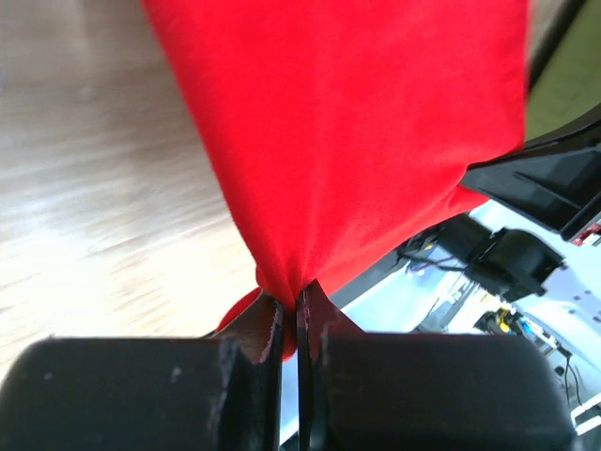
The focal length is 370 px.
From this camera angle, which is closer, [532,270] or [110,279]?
[110,279]

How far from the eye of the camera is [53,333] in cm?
18.5

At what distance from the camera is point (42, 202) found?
14.2cm

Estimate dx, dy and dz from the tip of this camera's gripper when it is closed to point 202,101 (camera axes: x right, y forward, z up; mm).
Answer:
(-37, 1, 70)

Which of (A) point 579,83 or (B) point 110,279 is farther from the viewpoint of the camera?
(A) point 579,83

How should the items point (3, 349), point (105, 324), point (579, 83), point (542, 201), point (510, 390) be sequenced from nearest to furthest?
1. point (510, 390)
2. point (3, 349)
3. point (105, 324)
4. point (542, 201)
5. point (579, 83)

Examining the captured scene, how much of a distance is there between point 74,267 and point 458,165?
9.14 inches

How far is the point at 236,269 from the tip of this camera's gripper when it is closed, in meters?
0.123

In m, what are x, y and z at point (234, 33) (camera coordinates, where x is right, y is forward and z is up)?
(-0.026, 0.143, 0.076)

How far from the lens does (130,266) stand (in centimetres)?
19.3

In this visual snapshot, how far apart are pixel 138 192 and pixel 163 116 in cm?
3.8

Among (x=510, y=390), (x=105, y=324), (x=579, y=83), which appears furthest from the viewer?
(x=579, y=83)

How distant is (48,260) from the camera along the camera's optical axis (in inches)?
6.24

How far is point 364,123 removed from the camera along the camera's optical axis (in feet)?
0.630

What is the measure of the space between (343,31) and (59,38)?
0.115 metres

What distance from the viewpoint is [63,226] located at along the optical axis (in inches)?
6.06

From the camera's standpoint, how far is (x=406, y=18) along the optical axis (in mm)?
187

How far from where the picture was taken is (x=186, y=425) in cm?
2.9

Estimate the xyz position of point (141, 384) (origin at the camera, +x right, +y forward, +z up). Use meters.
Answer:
(-0.014, 0.031, -0.013)

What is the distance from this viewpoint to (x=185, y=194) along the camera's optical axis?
0.189m

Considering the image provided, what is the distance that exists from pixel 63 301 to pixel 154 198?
0.067m

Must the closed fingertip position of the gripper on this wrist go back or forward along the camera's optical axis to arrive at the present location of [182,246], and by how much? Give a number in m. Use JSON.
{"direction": "forward", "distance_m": 0.062}

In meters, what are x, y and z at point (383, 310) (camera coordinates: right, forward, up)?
(0.138, 0.620, -0.139)

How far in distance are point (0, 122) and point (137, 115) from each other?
0.044 metres

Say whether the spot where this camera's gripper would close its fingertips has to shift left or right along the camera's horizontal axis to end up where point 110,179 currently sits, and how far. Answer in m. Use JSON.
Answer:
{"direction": "left", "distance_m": 0.078}

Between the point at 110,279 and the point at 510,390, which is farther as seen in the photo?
the point at 110,279

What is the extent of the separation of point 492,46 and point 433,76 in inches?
2.03
